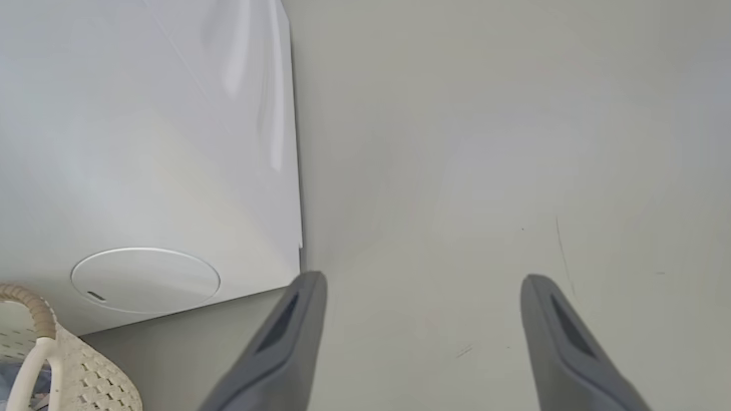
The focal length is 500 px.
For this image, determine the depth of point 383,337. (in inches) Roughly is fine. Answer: Its depth is about 16 in.
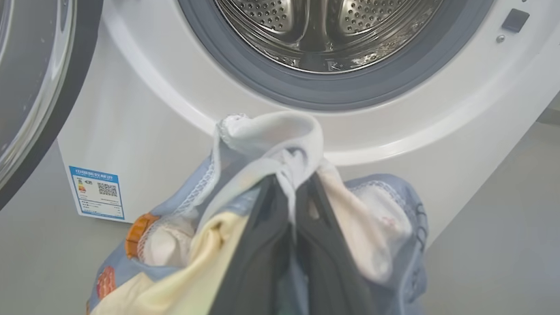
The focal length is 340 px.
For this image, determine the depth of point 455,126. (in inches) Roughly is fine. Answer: Its depth is about 16 in.
